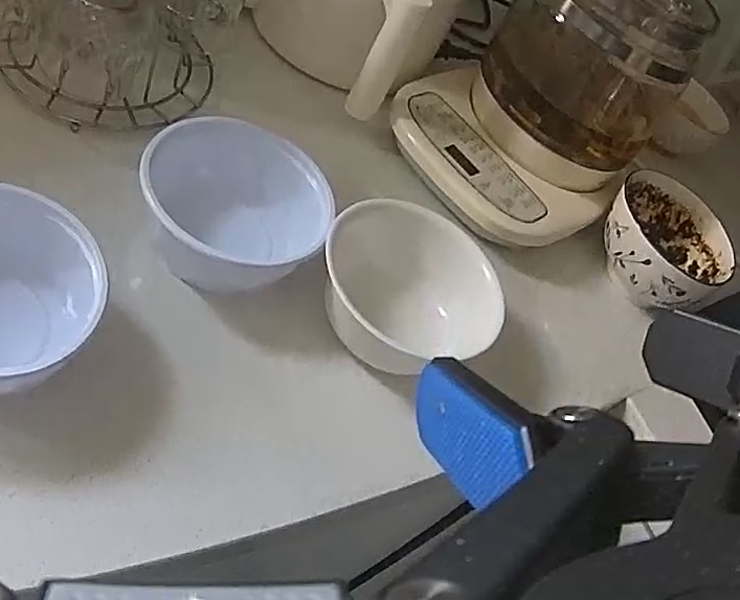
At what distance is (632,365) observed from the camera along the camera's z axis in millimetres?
587

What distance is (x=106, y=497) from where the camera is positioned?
0.355m

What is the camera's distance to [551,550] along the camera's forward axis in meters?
0.080

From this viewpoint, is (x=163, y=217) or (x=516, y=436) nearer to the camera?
(x=516, y=436)

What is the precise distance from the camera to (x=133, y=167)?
1.607ft

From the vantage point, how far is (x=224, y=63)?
1.966 feet

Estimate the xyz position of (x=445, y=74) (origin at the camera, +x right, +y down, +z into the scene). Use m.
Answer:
(0.069, -0.192, 0.659)

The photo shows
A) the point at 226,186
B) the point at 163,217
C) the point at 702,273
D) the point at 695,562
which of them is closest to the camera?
the point at 695,562

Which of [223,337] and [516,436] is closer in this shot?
[516,436]

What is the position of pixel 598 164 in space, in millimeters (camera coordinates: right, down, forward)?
(186, -102, 606)

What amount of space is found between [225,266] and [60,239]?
91 mm

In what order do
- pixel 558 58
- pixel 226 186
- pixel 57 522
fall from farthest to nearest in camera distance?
pixel 558 58, pixel 226 186, pixel 57 522

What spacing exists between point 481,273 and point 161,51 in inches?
11.58

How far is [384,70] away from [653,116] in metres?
0.220

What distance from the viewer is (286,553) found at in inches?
15.14

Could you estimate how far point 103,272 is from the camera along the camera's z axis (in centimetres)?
37.5

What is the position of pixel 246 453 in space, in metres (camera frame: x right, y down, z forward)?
(-0.062, 0.081, 0.404)

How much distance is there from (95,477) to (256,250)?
18.7 centimetres

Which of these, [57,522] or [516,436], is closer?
[516,436]

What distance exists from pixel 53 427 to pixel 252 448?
10.4 cm

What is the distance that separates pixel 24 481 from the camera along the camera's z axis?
34.0 centimetres

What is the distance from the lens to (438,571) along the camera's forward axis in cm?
7.1

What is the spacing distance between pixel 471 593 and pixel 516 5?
58.5cm
